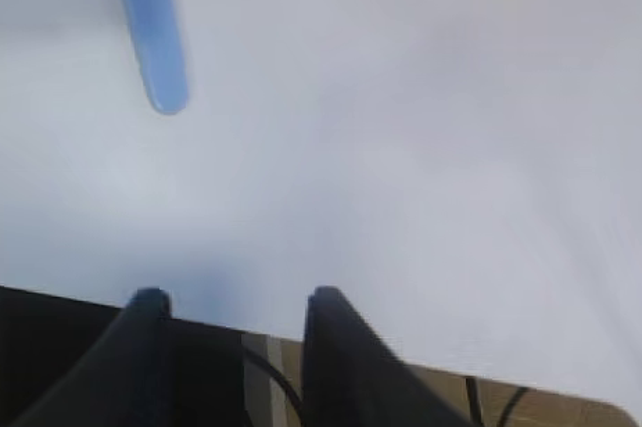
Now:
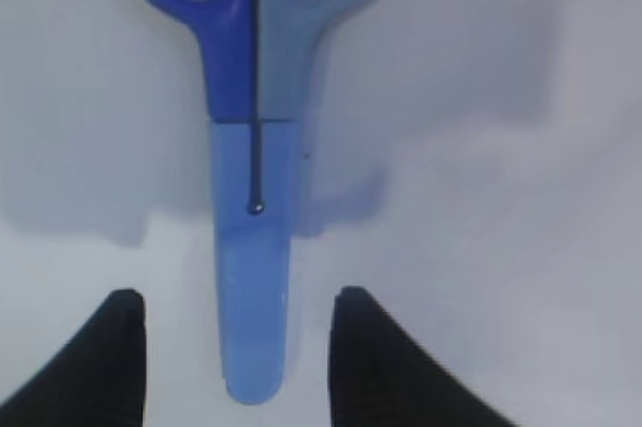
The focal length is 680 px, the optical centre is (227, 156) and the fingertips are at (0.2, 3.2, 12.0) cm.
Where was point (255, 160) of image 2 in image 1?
out of view
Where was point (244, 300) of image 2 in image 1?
[151, 36]
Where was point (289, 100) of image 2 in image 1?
out of view
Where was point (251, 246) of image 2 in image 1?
out of view
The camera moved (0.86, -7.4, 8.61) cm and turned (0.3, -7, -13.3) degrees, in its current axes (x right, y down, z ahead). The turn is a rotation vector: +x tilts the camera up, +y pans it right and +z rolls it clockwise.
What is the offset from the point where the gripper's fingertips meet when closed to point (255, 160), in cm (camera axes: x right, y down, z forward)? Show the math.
In image 1: out of view, so can't triangulate
Depth ≈ 14.1 cm
Right of the camera = (x − centre x) × depth / focal length = (255 − 227) × 14.1 / 680 = 0.6 cm
Down from the camera = (y − centre y) × depth / focal length = (160 − 156) × 14.1 / 680 = 0.1 cm
Offset = (right, down, depth) − fingertips = (0.6, 0.1, 14.1) − (0.2, 3.2, 12.0) = (0.4, -3.1, 2.1) cm
If I closed now, would that point be between the fingertips? no
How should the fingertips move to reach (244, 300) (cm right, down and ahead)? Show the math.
In image 1: (151, 36)
Lens distortion: small
With the camera's turn undone = (151, 36) rotated by (-0.3, 7, 13.3) degrees = (263, 35)
Shift in y = 35 − 300 = -265 px
Pixels from centre = 35 − 156 = -121 px
Depth = (focal length × move down − pixels from centre × move ahead) / shift = (680 × (-7.4) − (-121) × 8.61) / (-265) = (-5032 − (-1041.81)) / (-265) = -3990.19 / (-265) = 15.1 cm
Right of the camera = (x − centre x) × depth / focal length = (244 − 227) × 15.1 / 680 = 0.4 cm
Down from the camera = (y − centre y) × depth / focal length = (300 − 156) × 15.1 / 680 = 3.2 cm
Offset = (right, down, depth) − fingertips = (0.4, 3.2, 15.1) − (0.2, 3.2, 12.0) = (0.2, 0.0, 3.1) cm
If I closed now, would that point be between the fingertips? no
